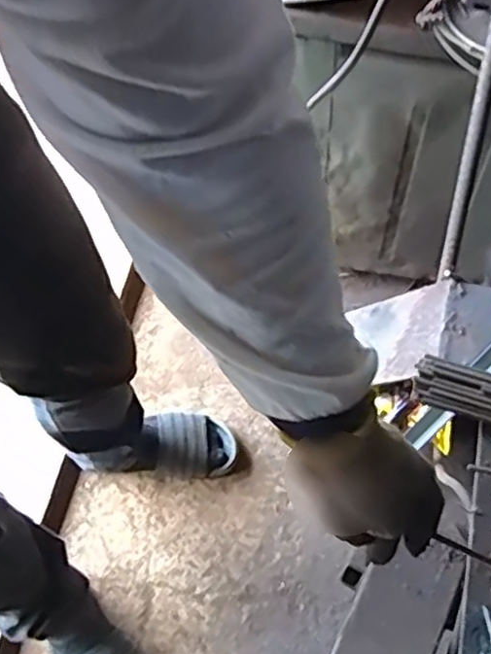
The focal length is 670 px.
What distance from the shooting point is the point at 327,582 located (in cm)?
96.1

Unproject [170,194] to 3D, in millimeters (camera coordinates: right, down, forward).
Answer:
(-32, -57, 296)

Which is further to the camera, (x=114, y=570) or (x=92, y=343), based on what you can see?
(x=114, y=570)

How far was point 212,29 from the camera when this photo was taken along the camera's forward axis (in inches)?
9.55

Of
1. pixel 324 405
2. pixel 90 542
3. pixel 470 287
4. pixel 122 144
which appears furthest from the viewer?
pixel 90 542

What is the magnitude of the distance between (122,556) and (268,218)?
2.732 ft

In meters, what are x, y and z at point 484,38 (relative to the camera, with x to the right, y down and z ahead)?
(0.276, -0.331, 0.765)

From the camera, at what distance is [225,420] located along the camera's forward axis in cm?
111.4

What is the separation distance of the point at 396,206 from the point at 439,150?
0.125 meters

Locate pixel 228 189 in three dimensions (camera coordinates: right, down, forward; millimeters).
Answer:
(-6, -59, 293)

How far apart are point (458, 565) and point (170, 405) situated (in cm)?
57.9

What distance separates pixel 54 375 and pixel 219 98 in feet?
1.587

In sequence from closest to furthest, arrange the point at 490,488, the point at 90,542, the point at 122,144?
1. the point at 122,144
2. the point at 490,488
3. the point at 90,542

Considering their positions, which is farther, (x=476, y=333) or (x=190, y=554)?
(x=190, y=554)

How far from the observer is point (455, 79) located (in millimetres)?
809

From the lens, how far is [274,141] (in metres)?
0.283

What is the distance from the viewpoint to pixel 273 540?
1.003 m

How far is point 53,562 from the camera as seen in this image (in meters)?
0.858

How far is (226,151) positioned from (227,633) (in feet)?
2.748

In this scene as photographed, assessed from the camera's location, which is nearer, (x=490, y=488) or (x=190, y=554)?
(x=490, y=488)

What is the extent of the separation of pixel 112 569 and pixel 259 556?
0.724ft

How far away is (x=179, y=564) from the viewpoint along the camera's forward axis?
3.281ft

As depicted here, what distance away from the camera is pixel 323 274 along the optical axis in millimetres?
339
